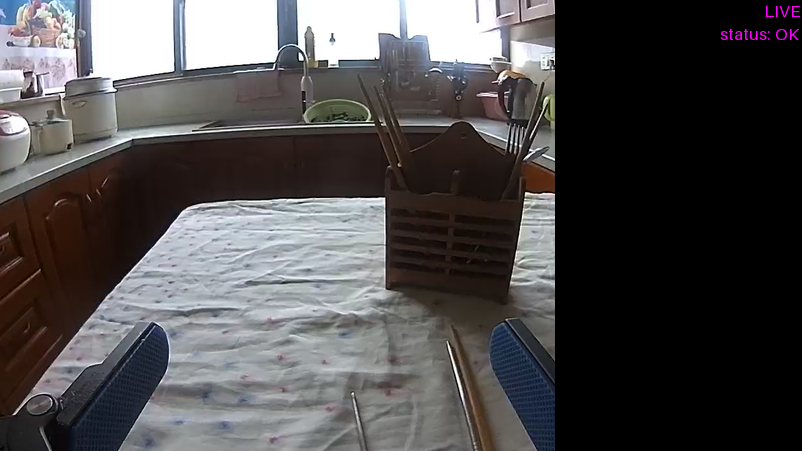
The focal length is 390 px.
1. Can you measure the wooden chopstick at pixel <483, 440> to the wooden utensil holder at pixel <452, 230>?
22.3cm.
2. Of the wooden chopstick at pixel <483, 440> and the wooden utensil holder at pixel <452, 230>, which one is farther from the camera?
The wooden utensil holder.
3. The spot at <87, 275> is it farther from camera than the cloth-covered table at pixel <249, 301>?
Yep.
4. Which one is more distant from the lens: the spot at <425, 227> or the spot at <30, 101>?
The spot at <30, 101>.
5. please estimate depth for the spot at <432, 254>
39.8cm.
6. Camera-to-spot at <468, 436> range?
22.2cm.
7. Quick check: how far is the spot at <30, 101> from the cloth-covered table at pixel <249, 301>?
177.4cm.
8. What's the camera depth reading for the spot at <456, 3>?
188.6cm.
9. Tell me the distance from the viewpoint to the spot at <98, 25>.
216.5cm.
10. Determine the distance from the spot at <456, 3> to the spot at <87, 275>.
235.2cm.
